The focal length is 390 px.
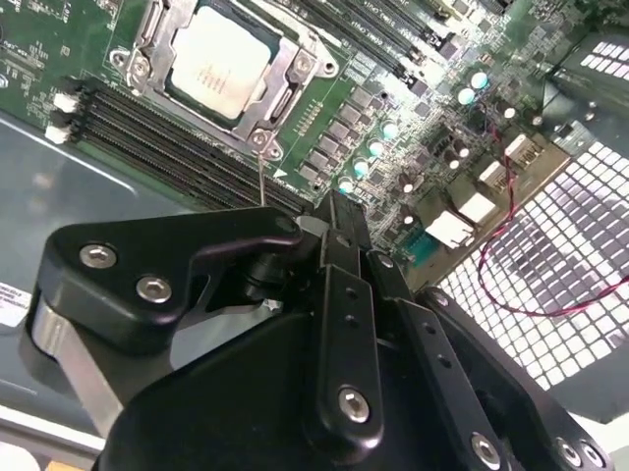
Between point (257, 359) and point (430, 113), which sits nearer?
point (257, 359)

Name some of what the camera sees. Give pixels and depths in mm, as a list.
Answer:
- cpu [218, 61]: 194 mm

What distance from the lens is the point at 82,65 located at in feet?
0.675

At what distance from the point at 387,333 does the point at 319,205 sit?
6.6 cm

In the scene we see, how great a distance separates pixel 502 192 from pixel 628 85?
7.6cm

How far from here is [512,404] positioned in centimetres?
9.0

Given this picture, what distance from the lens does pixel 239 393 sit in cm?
6.4

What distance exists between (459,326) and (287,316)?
0.167 ft

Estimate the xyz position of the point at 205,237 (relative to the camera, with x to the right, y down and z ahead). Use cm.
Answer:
(-2.5, 0.1, 8.9)

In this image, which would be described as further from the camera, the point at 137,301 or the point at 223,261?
the point at 223,261

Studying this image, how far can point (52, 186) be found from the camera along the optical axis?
20.5cm

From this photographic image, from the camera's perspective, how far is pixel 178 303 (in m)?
0.070

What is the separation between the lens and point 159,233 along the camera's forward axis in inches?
3.28

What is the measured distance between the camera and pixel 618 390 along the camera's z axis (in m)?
0.125

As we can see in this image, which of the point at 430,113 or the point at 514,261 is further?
the point at 430,113

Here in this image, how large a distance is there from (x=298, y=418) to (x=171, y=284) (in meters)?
0.033

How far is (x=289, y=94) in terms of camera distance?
205 mm

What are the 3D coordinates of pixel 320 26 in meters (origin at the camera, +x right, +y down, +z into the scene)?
(0.004, -0.102, 0.190)
